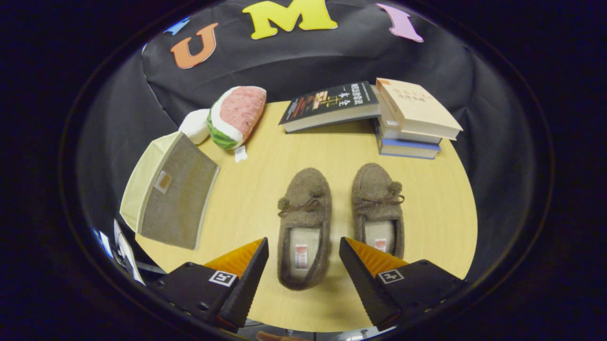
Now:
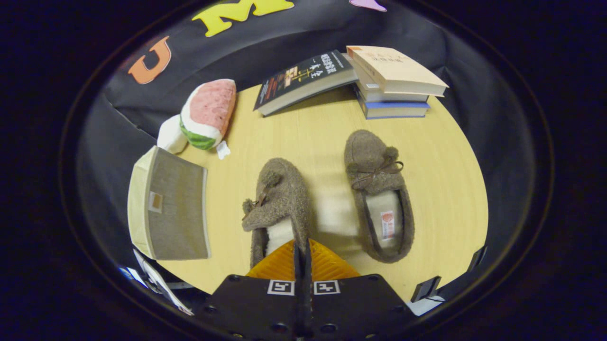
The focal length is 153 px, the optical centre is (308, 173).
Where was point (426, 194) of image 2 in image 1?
[419, 229]
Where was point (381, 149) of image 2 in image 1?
[387, 183]
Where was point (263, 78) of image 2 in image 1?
[294, 96]
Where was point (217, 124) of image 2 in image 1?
[242, 129]
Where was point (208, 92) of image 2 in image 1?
[241, 96]
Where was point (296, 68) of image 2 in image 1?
[326, 93]
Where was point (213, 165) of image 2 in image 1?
[227, 165]
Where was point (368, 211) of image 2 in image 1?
[364, 235]
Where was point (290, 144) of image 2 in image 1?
[305, 164]
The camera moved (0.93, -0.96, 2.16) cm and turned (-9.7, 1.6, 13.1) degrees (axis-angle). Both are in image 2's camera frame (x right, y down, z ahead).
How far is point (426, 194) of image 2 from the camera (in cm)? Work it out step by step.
Same point in image 1: (419, 229)
Lens distortion: too large to triangulate
Estimated depth ≈ 21.9 cm
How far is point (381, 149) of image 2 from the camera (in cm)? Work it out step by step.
Same point in image 1: (387, 183)
Lens distortion: too large to triangulate
Estimated depth ≈ 20.5 cm
